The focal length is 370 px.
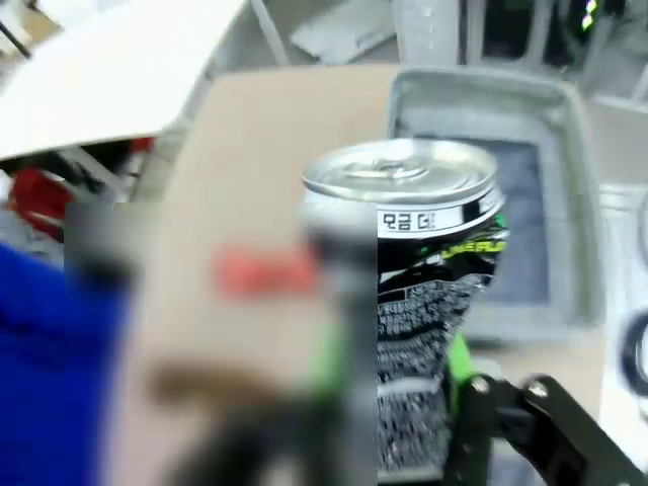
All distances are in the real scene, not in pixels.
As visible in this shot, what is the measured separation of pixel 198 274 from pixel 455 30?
1437 millimetres

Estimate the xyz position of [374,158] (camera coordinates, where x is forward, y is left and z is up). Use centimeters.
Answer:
(10.5, -1.5, 2.6)

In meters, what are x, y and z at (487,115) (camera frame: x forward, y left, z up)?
(0.413, -0.207, 0.168)

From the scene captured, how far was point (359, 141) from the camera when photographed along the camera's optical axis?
0.47m

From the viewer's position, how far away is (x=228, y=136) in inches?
20.53

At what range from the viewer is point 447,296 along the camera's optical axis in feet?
0.32

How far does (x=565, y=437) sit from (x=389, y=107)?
1.196 feet

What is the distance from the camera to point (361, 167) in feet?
0.33

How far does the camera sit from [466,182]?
0.09 m

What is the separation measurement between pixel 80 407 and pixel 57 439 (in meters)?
0.06

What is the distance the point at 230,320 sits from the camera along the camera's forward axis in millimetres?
414

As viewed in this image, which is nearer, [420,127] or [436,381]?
[436,381]

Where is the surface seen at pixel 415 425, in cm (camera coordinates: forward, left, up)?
(11.0, -3.0, -5.9)

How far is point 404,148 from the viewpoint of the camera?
108 mm

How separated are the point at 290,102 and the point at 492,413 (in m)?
0.51

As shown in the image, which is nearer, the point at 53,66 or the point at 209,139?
the point at 209,139

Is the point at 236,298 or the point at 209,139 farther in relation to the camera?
the point at 209,139

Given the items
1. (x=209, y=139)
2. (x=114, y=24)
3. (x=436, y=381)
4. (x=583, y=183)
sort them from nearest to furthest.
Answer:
(x=436, y=381), (x=583, y=183), (x=209, y=139), (x=114, y=24)

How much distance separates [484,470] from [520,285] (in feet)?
1.08

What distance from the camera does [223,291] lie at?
0.43 meters

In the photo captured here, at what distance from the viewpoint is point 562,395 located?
89mm

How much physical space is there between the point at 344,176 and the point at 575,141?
1.241 feet

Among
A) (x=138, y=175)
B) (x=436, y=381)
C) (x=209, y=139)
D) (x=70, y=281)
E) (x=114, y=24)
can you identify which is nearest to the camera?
(x=436, y=381)
